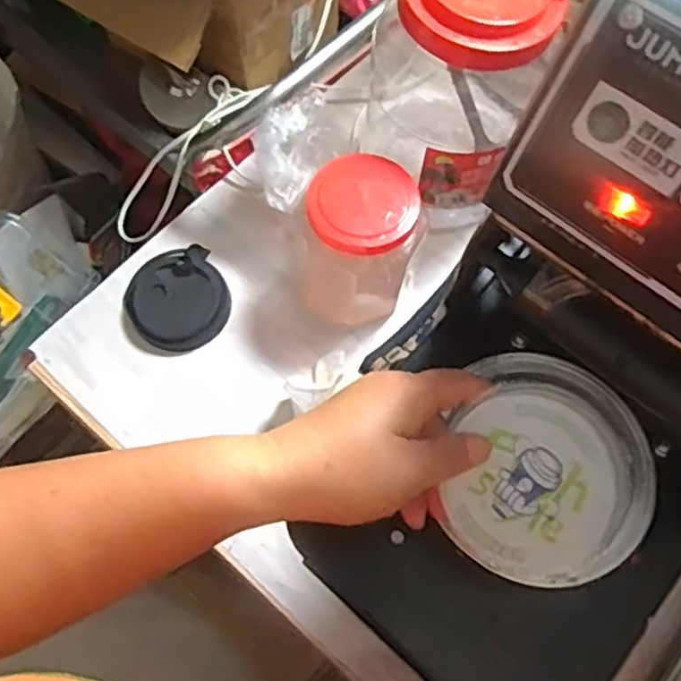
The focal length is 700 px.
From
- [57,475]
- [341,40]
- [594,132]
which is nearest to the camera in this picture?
[594,132]

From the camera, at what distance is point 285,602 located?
542 millimetres

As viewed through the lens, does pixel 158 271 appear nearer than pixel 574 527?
No

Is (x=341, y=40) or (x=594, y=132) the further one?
(x=341, y=40)

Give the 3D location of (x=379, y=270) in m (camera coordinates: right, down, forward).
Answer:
(0.034, -0.061, 0.611)

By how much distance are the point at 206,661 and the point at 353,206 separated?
95.7cm

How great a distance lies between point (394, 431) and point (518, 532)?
8.8 cm

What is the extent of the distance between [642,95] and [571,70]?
0.03 meters

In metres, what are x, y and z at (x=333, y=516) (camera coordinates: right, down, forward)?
(-0.004, 0.082, 0.326)

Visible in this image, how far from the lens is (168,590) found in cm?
120.5

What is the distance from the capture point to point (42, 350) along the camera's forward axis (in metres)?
0.61

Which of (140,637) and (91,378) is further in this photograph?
(140,637)

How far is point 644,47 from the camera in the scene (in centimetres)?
26.1

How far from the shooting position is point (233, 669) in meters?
1.20

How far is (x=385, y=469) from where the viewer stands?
322 millimetres

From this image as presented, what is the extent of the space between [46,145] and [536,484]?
946 millimetres

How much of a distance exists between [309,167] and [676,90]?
0.37 m

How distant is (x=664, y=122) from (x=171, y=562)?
28.8 cm

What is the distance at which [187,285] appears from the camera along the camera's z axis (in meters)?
0.62

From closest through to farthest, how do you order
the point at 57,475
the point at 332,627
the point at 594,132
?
the point at 594,132 → the point at 57,475 → the point at 332,627

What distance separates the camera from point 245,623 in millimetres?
1038

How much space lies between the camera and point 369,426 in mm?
321

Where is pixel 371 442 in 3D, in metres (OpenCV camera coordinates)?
(0.014, 0.047, 0.320)
